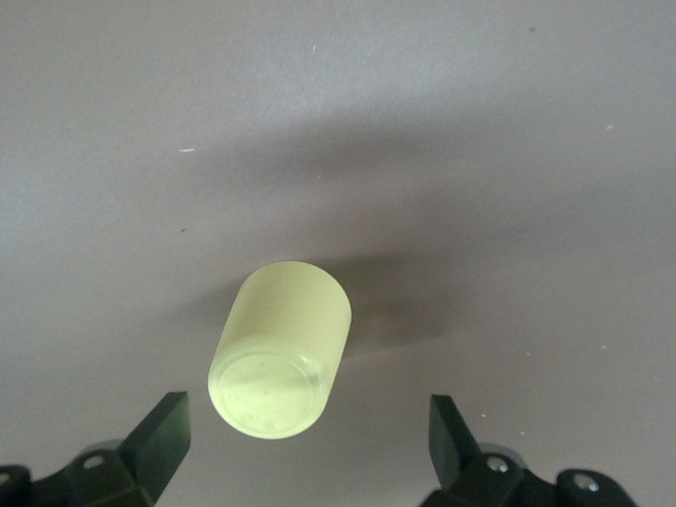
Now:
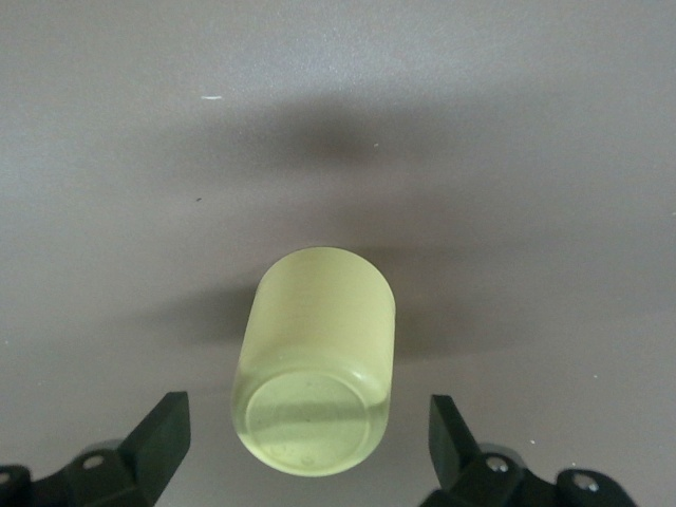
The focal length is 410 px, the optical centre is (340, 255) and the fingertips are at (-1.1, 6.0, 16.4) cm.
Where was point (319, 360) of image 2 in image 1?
[269, 346]
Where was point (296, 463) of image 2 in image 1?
[261, 428]
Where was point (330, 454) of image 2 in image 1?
[286, 419]
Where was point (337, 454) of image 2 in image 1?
[291, 419]
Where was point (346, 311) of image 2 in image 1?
[296, 310]
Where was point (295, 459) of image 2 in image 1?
[260, 425]
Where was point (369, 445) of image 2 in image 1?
[315, 411]
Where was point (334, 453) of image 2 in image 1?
[289, 418]
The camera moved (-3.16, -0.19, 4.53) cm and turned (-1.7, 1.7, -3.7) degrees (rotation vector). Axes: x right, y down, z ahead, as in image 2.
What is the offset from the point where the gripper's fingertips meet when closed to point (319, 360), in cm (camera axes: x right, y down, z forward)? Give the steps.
Same point in image 1: (269, 346)
Lens distortion: small
Corrected for the turn = (269, 346) rotated by (1.7, -1.7, 3.7) degrees = (252, 329)
Disparity in x = 252 − 319 = -67 px
Pixels from centre = 252 − 340 = -88 px
Depth = (focal length × move right − pixels from centre × move ahead) ÷ disparity = (410 × (-3.16) − (-88) × 4.53) ÷ (-67) = (-1295.6 − (-398.64)) ÷ (-67) = -896.96 ÷ (-67) = 13.4 cm
Right of the camera = (x − centre x) × depth ÷ focal length = (319 − 340) × 13.4 ÷ 410 = -0.7 cm
Down from the camera = (y − centre y) × depth ÷ focal length = (360 − 255) × 13.4 ÷ 410 = 3.4 cm
Offset = (right, down, depth) − fingertips = (-0.7, 3.4, 13.4) − (-1.1, 6.0, 16.4) = (0.4, -2.6, -3.0) cm
Would the fingertips close on that exact spot? no
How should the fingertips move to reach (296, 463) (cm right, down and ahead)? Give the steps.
Same point in image 1: (261, 428)
Lens distortion: small
Corrected for the turn = (261, 428) rotated by (1.7, -1.7, 3.7) degrees = (239, 409)
Disparity in x = 239 − 296 = -57 px
Pixels from centre = 239 − 340 = -101 px
Depth = (focal length × move right − pixels from centre × move ahead) ÷ disparity = (410 × (-3.16) − (-101) × 4.53) ÷ (-57) = (-1295.6 − (-457.53)) ÷ (-57) = -838.07 ÷ (-57) = 14.7 cm
Right of the camera = (x − centre x) × depth ÷ focal length = (296 − 340) × 14.7 ÷ 410 = -1.6 cm
Down from the camera = (y − centre y) × depth ÷ focal length = (463 − 255) × 14.7 ÷ 410 = 7.5 cm
Offset = (right, down, depth) − fingertips = (-1.6, 7.5, 14.7) − (-1.1, 6.0, 16.4) = (-0.5, 1.5, -1.7) cm
Would the fingertips close on that exact spot? maybe
